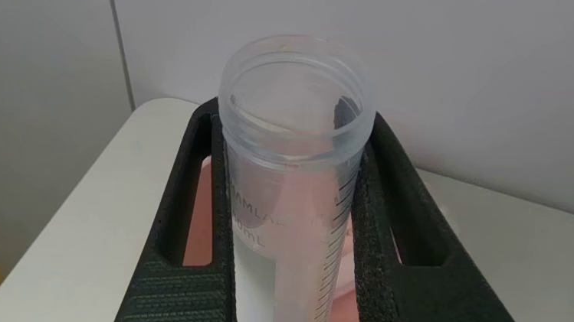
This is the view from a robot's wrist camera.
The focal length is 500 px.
(1) What distance separates the point at 150,115 from the camera? I need it in cm. Roughly is fine. Leave out the unit.
Solution: 40
(2) Is distance camera to the point at 462,280 smaller than 20 cm?
Solution: Yes
(3) Along the viewing direction, how far away is the point at 89,320? I need it in cm. Roughly is fine. Leave out the unit.
Solution: 30
(4) How far into the scene is the point at 56,48, counting from the camera? I need it in cm. Roughly is fine. Leave out the unit.
Solution: 41
(5) Quick check: how far is the point at 462,280 from the point at 150,115? I need it in cm. Roughly is fine. Leave out the unit.
Solution: 36
(6) How far into the scene is the point at 536,63, counting from the camera? I need it in cm. Roughly is fine. Leave out the unit.
Solution: 30
